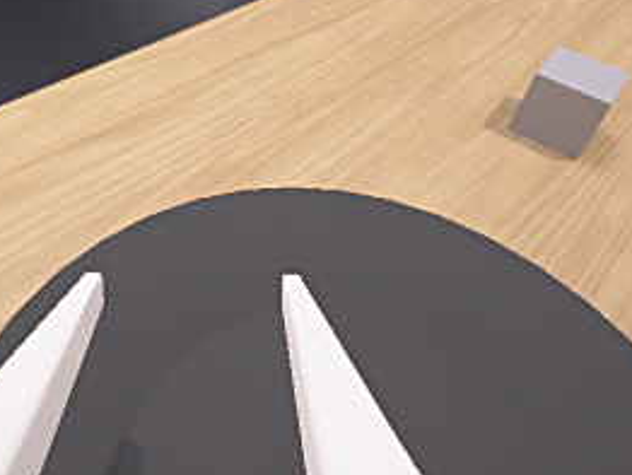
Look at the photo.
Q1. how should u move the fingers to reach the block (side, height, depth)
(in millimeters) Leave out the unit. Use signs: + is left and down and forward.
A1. (-187, -14, 172)

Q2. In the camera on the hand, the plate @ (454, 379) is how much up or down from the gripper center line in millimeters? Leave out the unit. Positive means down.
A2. 65

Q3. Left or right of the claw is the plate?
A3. right

